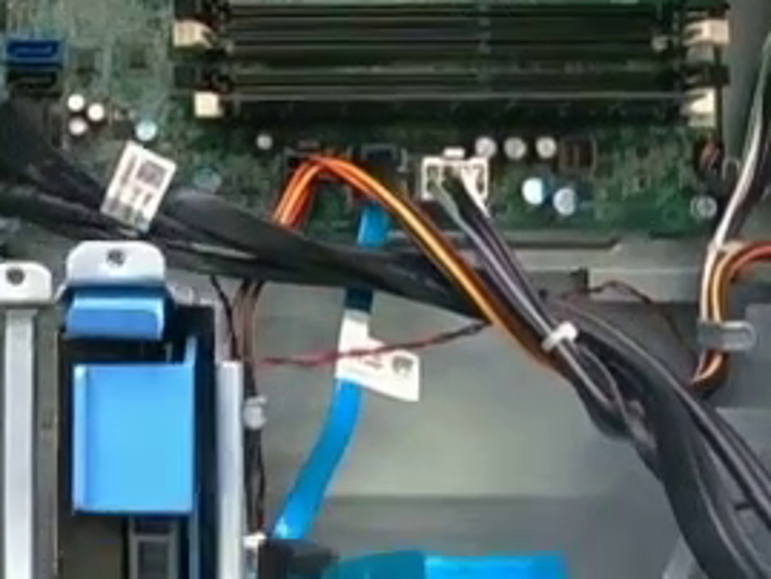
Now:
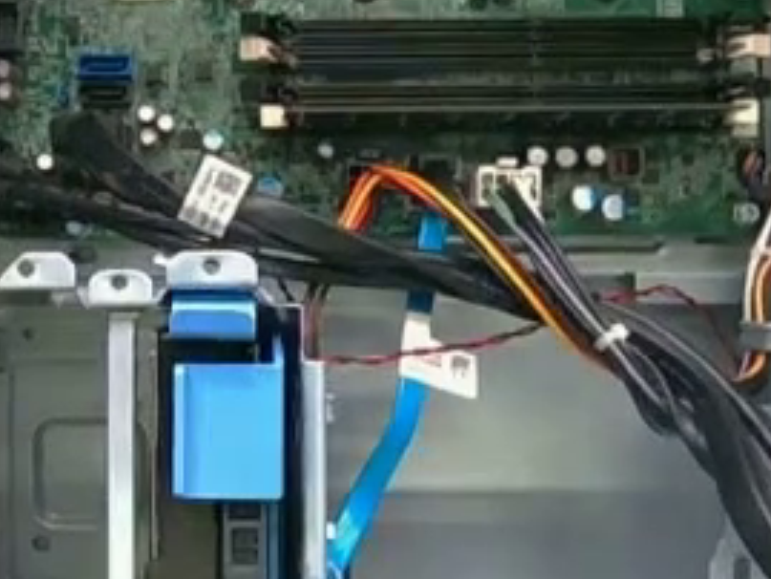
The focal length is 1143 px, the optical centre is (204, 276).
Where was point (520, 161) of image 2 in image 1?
[467, 153]
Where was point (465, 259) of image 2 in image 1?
[407, 255]
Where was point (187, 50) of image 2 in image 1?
[120, 35]
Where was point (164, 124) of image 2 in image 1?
[95, 113]
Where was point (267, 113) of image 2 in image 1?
[202, 101]
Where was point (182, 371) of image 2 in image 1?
[82, 372]
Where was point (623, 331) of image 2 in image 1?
[571, 330]
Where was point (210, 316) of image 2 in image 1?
[114, 313]
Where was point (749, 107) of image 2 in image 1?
[706, 96]
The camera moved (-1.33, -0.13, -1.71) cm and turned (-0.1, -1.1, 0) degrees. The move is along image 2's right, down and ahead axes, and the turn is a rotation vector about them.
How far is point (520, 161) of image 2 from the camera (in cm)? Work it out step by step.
In image 1: (467, 153)
Lens distortion: small
With the camera's turn undone = (467, 153) rotated by (0.1, 1.1, 0) degrees = (490, 150)
Parallax in x = 490 - 520 = -30 px
Pixels from centre = 490 - 204 = 286 px
Depth = (focal length * move right - pixels from centre * move ahead) / parallax = (1143 * (-1.33) - 286 * (-1.71)) / (-30) = (-1520.19 - (-489.06)) / (-30) = -1031.13 / (-30) = 34.4 cm
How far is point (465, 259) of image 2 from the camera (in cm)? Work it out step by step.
In image 1: (407, 255)
Lens distortion: small
With the camera's turn undone = (407, 255) rotated by (0.1, 1.1, 0) degrees = (430, 253)
Parallax in x = 430 - 465 = -35 px
Pixels from centre = 430 - 204 = 226 px
Depth = (focal length * move right - pixels from centre * move ahead) / parallax = (1143 * (-1.33) - 226 * (-1.71)) / (-35) = (-1520.19 - (-386.46)) / (-35) = -1133.73 / (-35) = 32.4 cm
